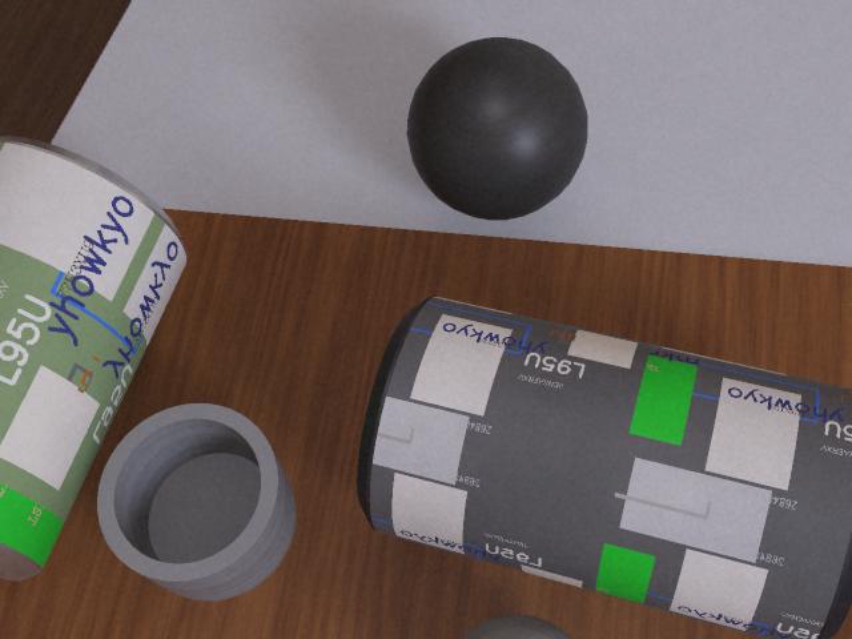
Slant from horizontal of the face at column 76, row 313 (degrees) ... 54
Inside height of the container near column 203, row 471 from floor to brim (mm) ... 26
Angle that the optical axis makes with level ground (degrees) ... 63
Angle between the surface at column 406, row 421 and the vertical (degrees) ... 69
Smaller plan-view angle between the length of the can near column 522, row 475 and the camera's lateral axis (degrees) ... 17
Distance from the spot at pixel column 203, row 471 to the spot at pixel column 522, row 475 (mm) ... 114
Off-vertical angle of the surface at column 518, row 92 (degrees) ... 68
